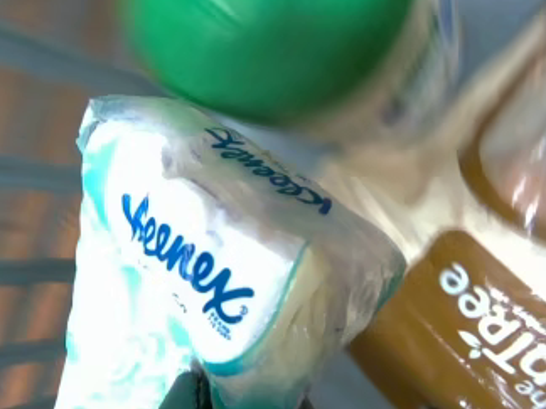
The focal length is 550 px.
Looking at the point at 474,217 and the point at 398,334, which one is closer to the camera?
the point at 474,217

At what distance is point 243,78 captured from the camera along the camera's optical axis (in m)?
0.123

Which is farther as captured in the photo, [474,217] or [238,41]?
[474,217]

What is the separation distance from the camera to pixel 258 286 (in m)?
0.073

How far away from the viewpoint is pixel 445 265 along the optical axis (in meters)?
0.153

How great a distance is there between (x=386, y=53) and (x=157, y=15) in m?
0.054

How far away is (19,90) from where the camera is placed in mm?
147

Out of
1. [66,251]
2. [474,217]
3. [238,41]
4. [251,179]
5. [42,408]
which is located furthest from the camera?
[42,408]

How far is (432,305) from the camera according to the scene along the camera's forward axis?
15.8 centimetres

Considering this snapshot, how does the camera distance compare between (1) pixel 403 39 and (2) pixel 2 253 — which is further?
(2) pixel 2 253

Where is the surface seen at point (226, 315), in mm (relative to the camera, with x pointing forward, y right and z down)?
(76, -7, 15)

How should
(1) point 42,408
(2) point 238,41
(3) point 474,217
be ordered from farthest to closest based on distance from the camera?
(1) point 42,408 > (3) point 474,217 > (2) point 238,41

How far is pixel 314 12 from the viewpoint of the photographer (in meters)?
0.115

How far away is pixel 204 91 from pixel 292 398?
0.249 feet

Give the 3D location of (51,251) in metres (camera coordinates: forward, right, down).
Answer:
(0.188, -0.078, 0.017)

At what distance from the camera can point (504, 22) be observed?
0.171m

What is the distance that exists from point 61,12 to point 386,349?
0.138m

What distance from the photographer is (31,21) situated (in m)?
0.139

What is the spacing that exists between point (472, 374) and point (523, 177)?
57 mm

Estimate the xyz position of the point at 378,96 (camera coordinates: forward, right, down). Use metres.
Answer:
(0.138, 0.026, -0.027)

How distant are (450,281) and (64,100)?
0.122 meters

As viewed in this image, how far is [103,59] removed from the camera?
6.35 inches
